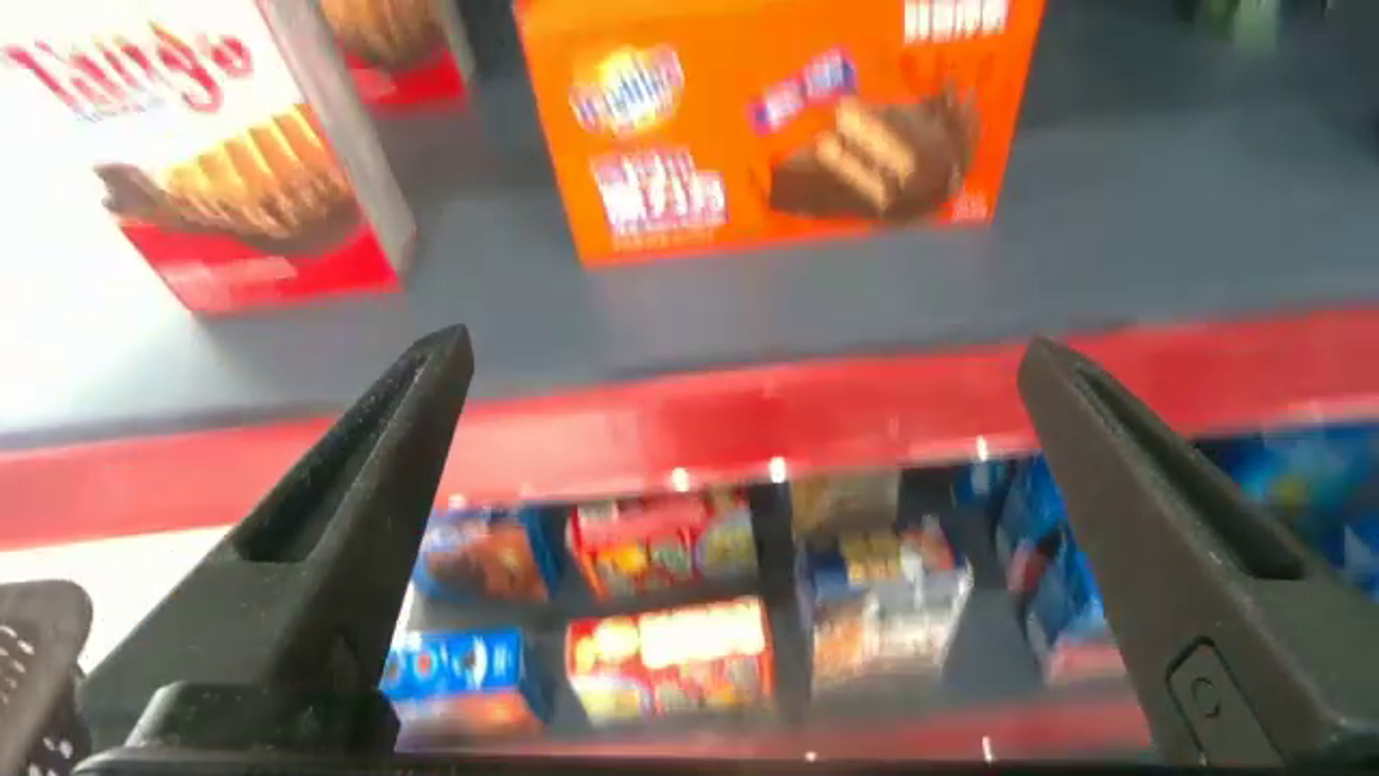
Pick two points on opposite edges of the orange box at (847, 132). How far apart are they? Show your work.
Actual span ≈ 16.8 cm
Opposite edges: (546, 132), (1011, 132)
Span in the image = 1011 − 546 = 465 px
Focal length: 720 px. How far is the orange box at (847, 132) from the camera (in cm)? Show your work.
Depth = focal length × actual span / span in the image = 720 × 16.8 / 465 = 26.0 cm
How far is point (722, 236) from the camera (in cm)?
28.6
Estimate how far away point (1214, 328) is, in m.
0.240
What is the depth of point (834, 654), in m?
0.504
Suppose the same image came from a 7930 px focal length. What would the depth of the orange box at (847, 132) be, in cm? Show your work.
Depth = focal length × actual span / span in the image = 7930 × 16.8 / 465 = 286.5 cm
